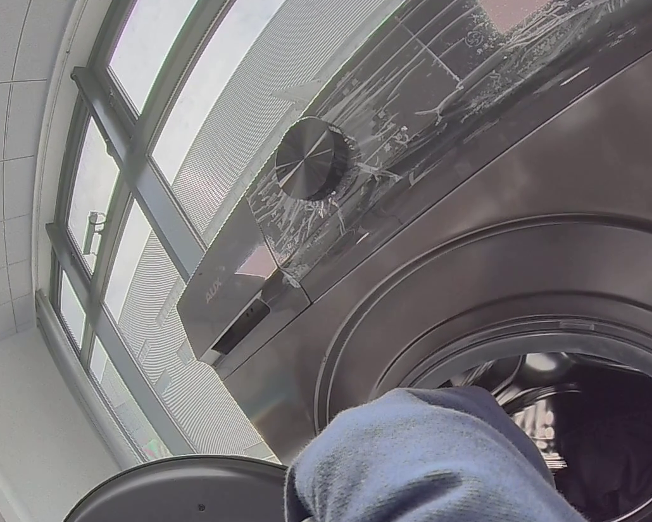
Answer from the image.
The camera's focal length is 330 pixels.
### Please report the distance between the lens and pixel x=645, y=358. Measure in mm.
Pixel x=645, y=358 sits about 145mm away.

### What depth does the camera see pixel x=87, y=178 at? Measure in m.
That's 2.086m.

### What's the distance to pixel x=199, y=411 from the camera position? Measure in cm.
Pixel x=199, y=411 sits about 195.3cm away.

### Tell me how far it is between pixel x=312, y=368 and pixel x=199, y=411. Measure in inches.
The distance is about 80.7in.

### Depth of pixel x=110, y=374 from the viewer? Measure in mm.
I'd estimate 2676mm.

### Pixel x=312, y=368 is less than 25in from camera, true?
yep

